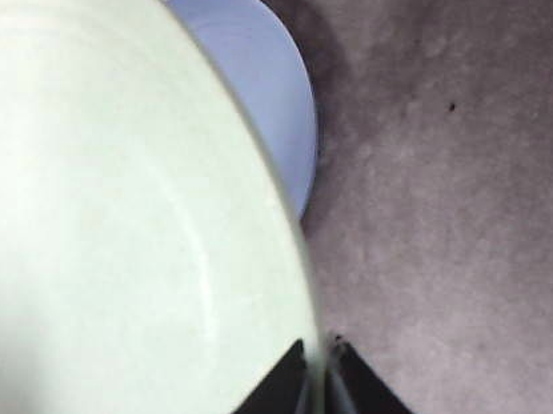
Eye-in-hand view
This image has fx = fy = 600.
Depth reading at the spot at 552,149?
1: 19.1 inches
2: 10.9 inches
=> 2: 10.9 inches
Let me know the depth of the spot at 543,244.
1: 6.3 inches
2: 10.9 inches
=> 2: 10.9 inches
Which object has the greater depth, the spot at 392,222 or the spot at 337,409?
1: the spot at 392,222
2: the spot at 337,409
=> 1: the spot at 392,222
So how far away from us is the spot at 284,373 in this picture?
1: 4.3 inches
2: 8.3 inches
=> 1: 4.3 inches
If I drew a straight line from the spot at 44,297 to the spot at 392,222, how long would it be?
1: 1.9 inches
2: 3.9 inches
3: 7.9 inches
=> 3: 7.9 inches
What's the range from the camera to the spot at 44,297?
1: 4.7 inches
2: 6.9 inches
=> 2: 6.9 inches
